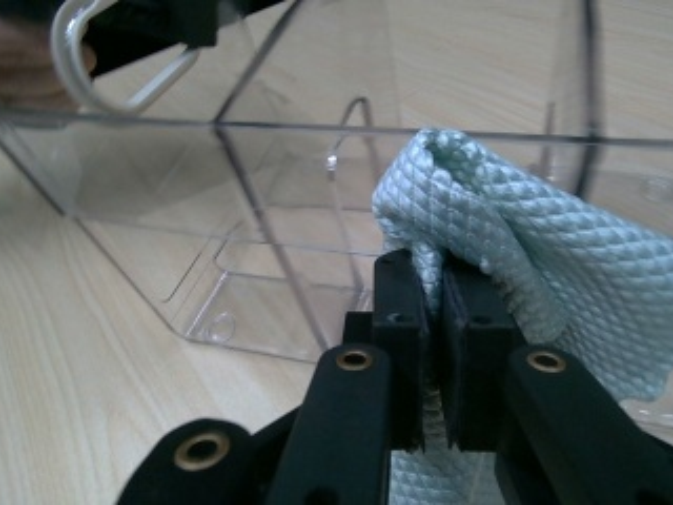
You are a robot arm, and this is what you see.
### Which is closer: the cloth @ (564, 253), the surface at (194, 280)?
the cloth @ (564, 253)

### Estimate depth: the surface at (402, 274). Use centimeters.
roughly 9.2 cm

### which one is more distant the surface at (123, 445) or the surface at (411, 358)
the surface at (123, 445)

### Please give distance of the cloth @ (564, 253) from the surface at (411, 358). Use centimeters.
roughly 4.1 cm

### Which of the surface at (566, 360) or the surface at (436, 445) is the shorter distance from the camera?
the surface at (566, 360)

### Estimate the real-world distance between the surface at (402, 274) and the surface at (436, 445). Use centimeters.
roughly 3.4 cm

